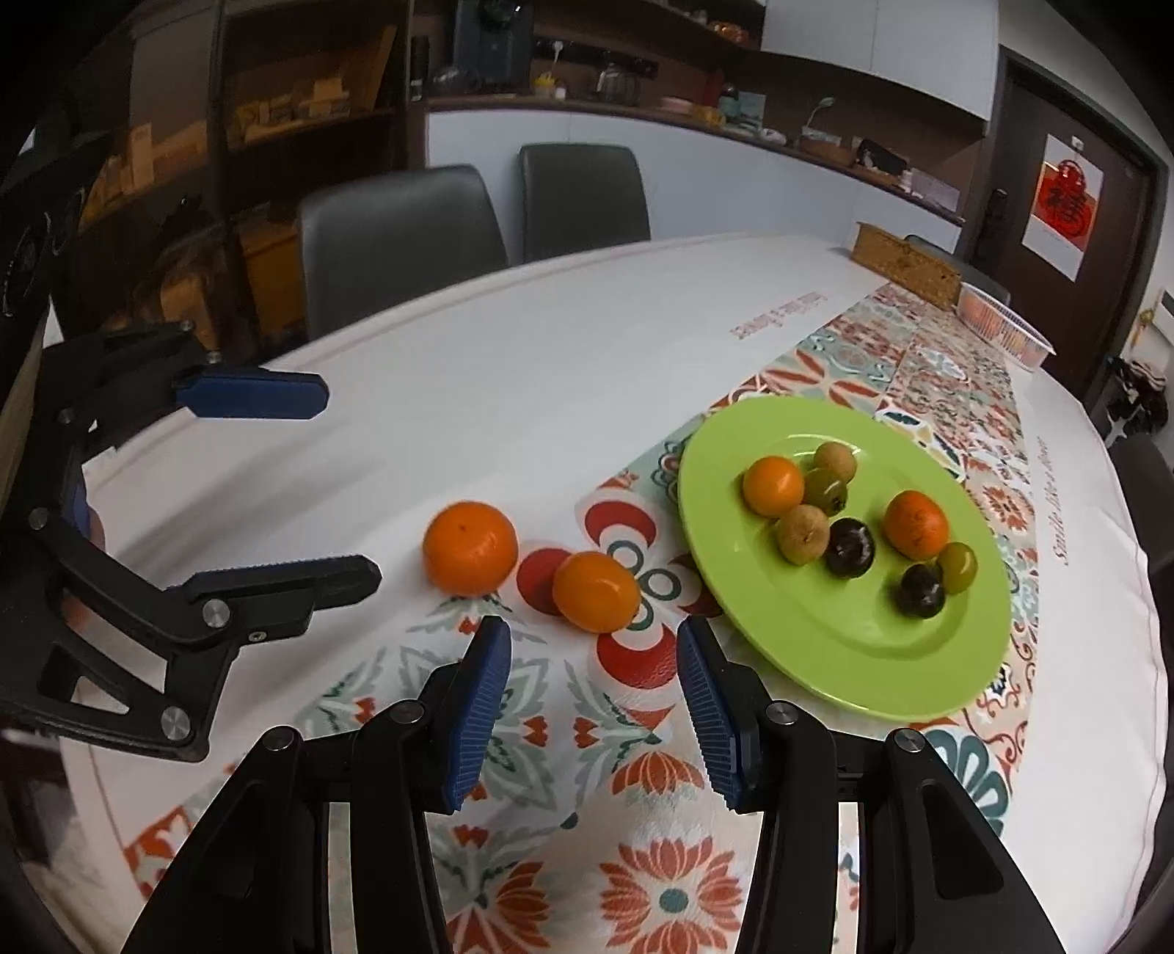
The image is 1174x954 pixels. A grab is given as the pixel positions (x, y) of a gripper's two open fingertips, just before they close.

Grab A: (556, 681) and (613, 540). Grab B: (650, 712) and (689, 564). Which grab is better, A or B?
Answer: A

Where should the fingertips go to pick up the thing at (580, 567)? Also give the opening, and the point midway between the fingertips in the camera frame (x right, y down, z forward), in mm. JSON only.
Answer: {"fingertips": [[577, 678], [602, 544]], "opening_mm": 65, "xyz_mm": [-1, 41, 182]}

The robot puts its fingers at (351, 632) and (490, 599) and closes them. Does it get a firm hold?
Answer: No

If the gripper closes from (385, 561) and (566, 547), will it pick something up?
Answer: Yes

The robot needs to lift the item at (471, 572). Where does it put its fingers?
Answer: [[406, 582], [543, 551]]

